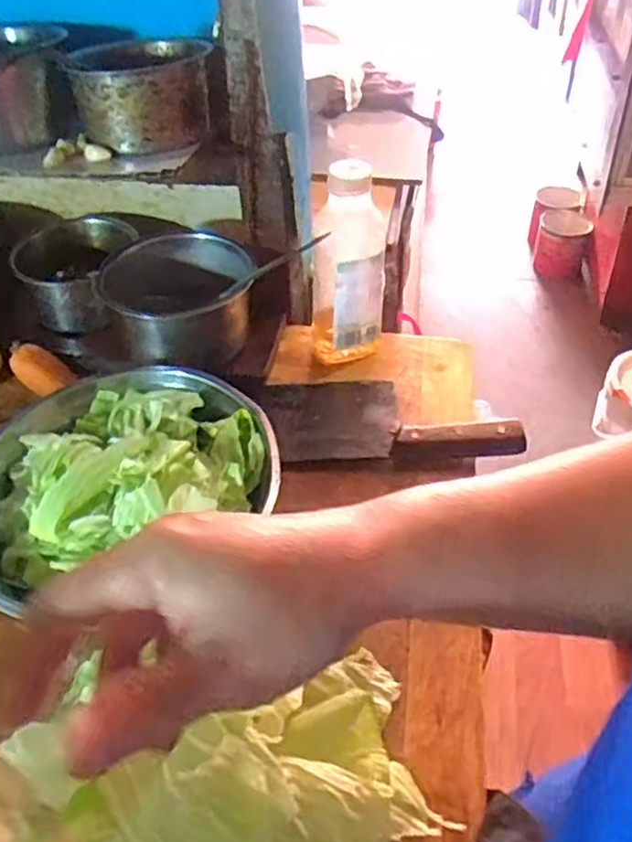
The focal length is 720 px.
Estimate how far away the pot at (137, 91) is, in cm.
65.7
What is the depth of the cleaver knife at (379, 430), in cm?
68.0
